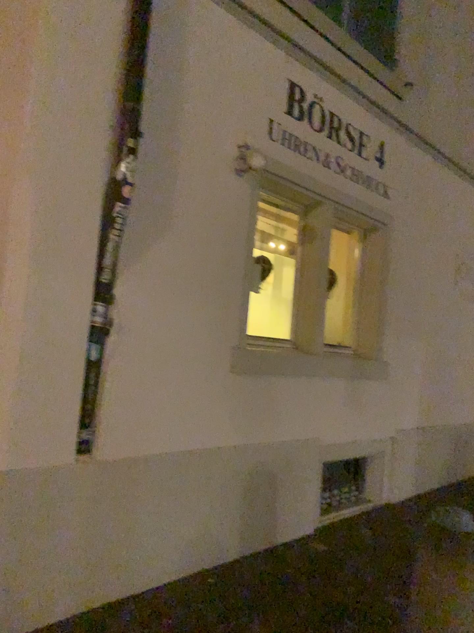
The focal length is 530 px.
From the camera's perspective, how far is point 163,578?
3.11 m

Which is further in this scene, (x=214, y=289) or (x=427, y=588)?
(x=214, y=289)

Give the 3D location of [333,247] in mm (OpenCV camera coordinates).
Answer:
(891, -570, 4820)

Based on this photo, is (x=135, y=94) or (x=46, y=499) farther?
(x=135, y=94)

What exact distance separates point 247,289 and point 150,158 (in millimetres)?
1115

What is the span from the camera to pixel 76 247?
2652mm

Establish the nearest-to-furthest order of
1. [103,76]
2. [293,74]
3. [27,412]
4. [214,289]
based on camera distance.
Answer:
[27,412]
[103,76]
[214,289]
[293,74]

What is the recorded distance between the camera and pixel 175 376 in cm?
313

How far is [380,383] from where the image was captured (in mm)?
4902

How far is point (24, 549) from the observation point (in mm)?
2459

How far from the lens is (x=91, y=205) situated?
2.70m

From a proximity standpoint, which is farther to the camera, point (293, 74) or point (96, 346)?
point (293, 74)

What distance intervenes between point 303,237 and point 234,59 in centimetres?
146

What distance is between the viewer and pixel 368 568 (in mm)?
3514

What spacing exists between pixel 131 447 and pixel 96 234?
1.18 m

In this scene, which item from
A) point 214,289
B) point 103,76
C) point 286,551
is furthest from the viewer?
point 286,551

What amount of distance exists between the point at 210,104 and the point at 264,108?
0.53 metres

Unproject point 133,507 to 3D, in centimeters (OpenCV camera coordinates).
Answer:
(-57, 109, 292)

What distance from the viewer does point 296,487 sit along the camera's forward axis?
401cm

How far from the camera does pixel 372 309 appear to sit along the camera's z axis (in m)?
4.83

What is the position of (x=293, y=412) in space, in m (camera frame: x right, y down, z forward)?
(0.43, 0.78, 3.96)

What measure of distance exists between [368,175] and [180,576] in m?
3.51

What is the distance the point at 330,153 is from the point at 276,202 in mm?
602
